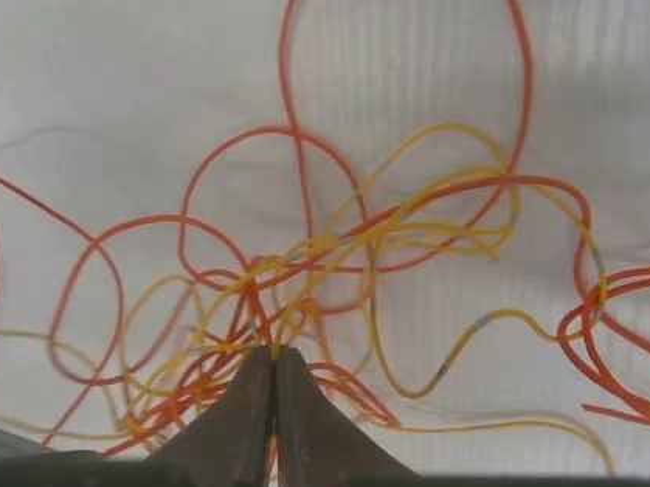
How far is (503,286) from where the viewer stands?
0.192m

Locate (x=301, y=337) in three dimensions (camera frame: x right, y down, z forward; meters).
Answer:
(-0.008, 0.034, 0.223)

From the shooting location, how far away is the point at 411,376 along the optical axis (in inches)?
8.46

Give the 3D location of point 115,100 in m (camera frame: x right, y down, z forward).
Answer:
(-0.082, -0.057, 0.240)

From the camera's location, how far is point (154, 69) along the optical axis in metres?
0.227

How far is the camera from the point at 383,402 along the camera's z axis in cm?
22.2

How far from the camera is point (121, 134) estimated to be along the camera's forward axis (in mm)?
243

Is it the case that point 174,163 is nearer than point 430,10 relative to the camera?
No

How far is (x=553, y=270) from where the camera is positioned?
18.4cm

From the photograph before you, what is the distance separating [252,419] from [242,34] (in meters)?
0.149

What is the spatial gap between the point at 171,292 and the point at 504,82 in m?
0.153

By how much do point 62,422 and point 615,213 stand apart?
288mm

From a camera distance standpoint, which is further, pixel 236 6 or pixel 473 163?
pixel 236 6

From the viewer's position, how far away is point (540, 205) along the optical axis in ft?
0.593

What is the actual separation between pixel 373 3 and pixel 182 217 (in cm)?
10.7

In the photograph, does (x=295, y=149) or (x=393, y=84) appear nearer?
(x=393, y=84)

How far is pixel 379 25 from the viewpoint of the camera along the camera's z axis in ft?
0.614
